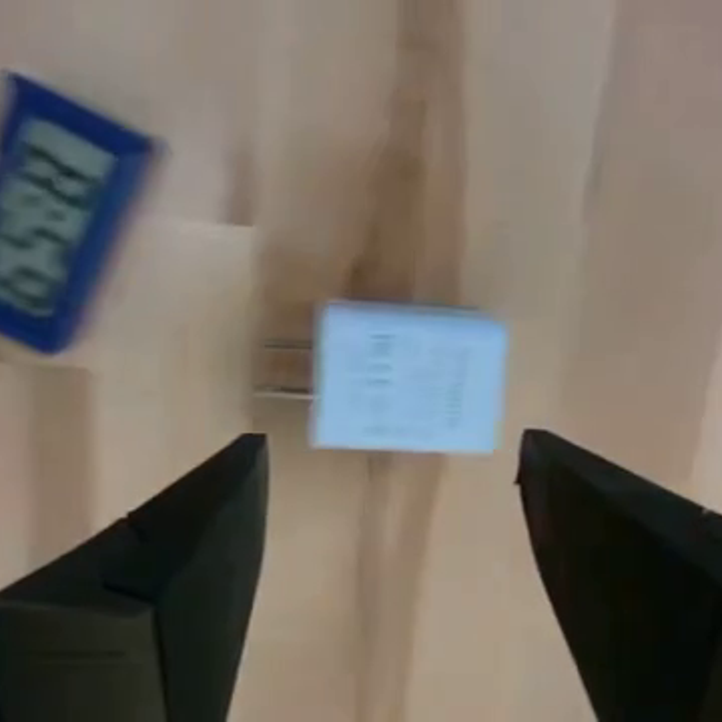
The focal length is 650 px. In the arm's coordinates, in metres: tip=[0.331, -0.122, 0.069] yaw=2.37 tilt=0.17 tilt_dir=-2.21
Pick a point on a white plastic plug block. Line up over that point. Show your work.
White plastic plug block: pixel (408, 378)
Spot straight below the gripper: (392, 381)
Error right in the picture ≈ 0.004 m
Error up in the picture ≈ 0.001 m
Picture right, in the arm's axes = (cos(yaw), sin(yaw)) = (cos(2.37), sin(2.37)) = (-0.717, 0.697)
Picture up, in the arm's axes = (-sin(yaw), cos(yaw)) = (-0.697, -0.717)
Move = error right · picture right + error up · picture up = 0.004 · (-0.717, 0.697) + 0.001 · (-0.697, -0.717) = (-0.004, 0.002) m
Target = tip + move = (0.331, -0.122) + (-0.004, 0.002) = (0.327, -0.120) m
Distance to move = √((-0.004)² + 0.002²) = 0.004 m
Lined up already (within 0.02 m)? 0.004 < 0.02, so yes
